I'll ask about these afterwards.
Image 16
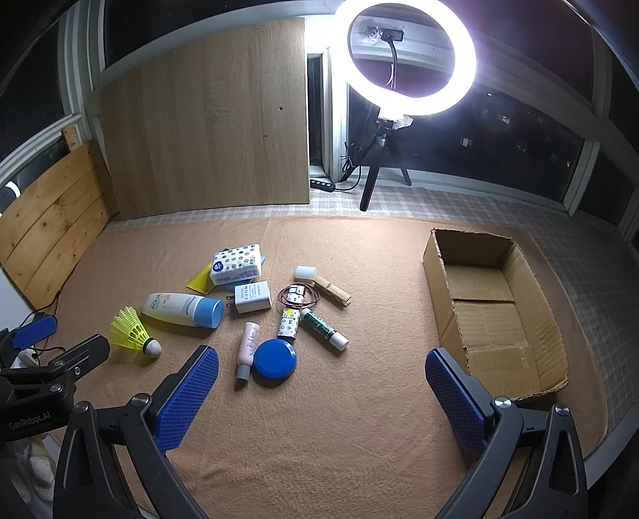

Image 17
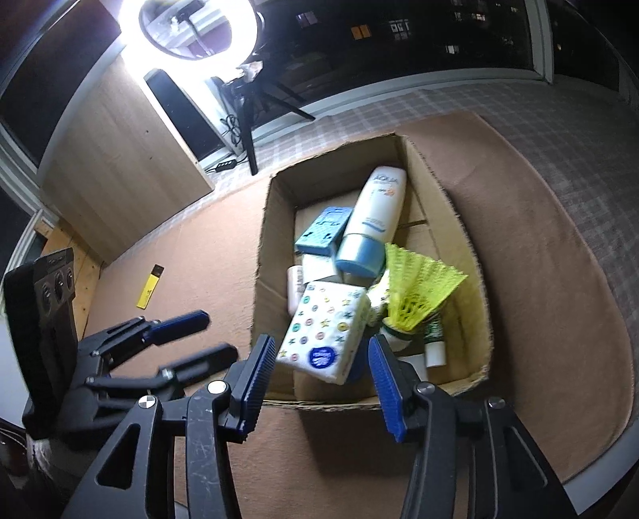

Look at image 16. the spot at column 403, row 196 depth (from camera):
53.6 cm
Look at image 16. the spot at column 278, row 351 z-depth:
27.4 cm
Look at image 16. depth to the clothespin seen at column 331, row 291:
33.5 cm
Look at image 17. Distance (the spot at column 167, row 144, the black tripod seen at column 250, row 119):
18.6 cm
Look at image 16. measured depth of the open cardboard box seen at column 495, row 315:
29.9 cm
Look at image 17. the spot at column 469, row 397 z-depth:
15.5 cm
